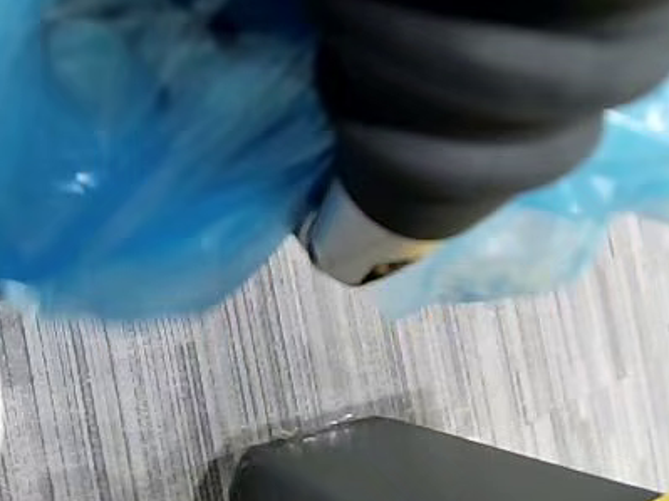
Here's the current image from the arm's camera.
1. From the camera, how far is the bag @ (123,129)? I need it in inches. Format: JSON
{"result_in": 3.2}
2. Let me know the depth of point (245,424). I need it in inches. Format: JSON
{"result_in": 24.9}
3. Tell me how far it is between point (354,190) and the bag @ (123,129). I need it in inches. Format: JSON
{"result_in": 1.6}
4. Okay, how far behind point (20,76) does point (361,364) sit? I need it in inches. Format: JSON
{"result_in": 25.9}
